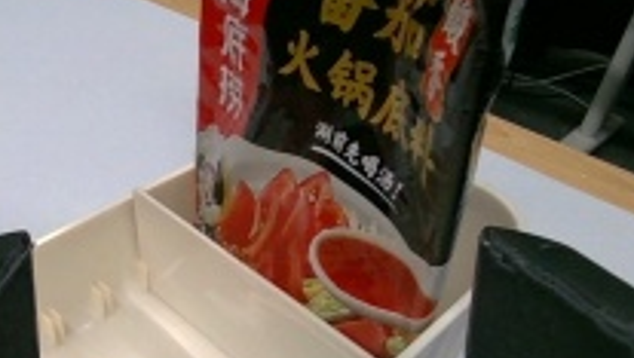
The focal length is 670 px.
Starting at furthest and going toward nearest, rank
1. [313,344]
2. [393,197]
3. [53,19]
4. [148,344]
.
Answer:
[53,19], [148,344], [313,344], [393,197]

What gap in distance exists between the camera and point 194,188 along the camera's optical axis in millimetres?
298

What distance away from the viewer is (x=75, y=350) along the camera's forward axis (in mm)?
264

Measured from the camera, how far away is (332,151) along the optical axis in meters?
0.22

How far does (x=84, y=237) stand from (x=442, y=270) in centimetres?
14.8

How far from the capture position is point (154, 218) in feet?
0.87

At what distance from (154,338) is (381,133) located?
0.459 feet

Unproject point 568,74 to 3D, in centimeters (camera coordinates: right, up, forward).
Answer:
(67.5, 28.1, 200.3)

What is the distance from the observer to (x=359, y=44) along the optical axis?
204 mm

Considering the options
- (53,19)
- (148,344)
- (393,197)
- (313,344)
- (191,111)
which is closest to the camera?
(393,197)

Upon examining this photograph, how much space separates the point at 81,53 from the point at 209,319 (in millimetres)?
293

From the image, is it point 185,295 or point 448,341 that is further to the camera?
point 185,295

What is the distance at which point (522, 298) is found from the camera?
0.295 ft

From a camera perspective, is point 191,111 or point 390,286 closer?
point 390,286

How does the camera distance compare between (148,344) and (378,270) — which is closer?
(378,270)

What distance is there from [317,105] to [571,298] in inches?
5.79

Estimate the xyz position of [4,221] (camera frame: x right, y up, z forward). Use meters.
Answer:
(-0.162, -0.022, 0.325)

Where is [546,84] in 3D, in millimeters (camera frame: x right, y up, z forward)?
(612, 254, 1976)

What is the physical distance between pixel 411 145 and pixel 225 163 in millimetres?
94

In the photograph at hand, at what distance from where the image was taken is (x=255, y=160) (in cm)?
24.7

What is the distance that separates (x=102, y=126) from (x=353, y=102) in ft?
0.80

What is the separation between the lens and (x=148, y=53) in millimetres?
494

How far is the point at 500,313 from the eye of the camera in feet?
0.31
